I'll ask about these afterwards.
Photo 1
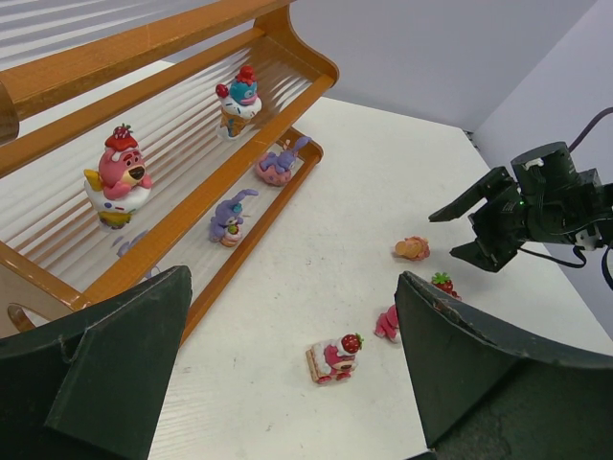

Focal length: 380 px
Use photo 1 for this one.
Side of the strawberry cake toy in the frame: left.
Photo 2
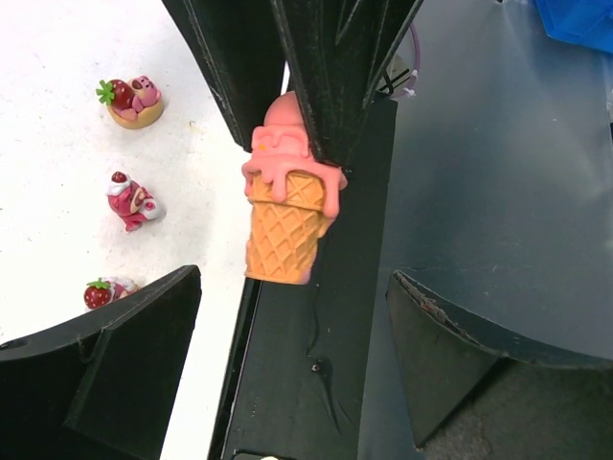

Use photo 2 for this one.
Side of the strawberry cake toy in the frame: left.
